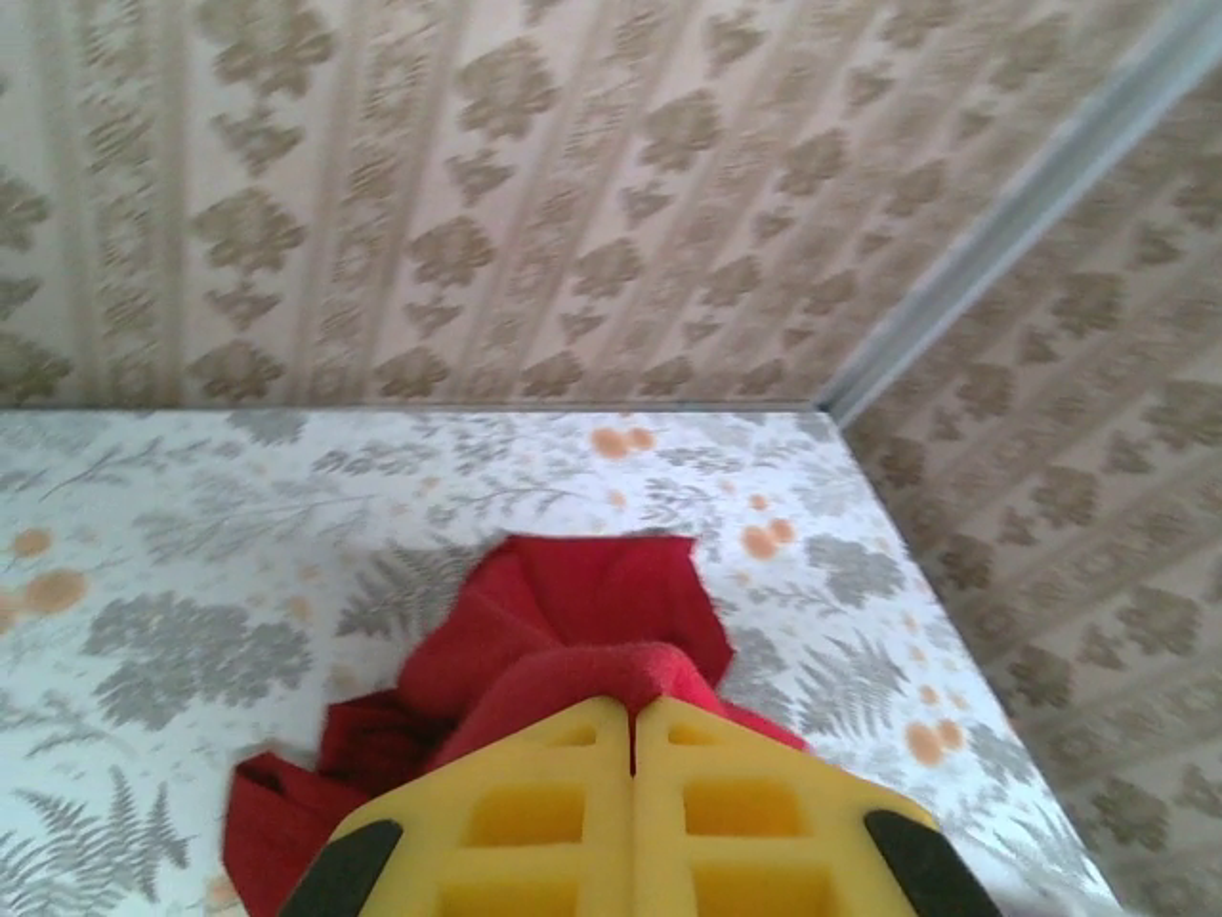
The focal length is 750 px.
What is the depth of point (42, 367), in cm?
51.9
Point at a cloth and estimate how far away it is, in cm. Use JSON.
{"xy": [562, 621], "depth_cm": 59.4}
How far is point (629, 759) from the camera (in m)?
0.074
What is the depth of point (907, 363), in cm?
90.1
